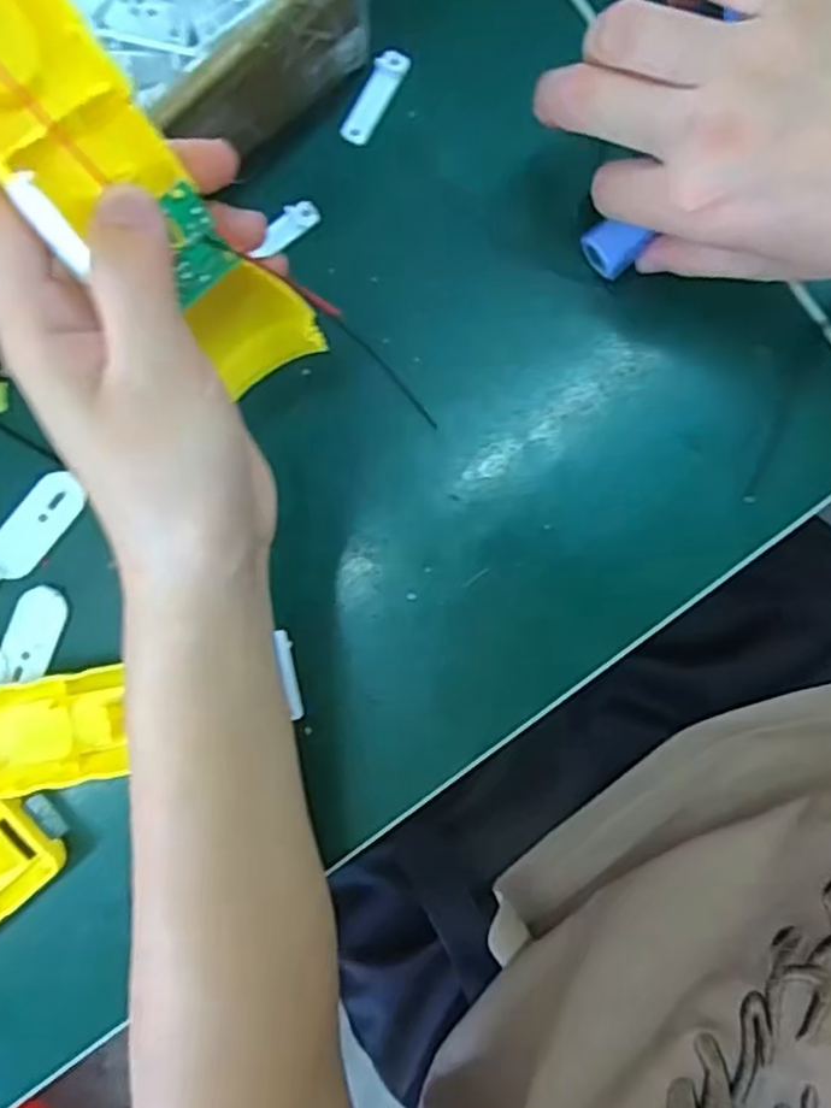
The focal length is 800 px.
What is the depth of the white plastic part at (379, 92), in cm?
31.2
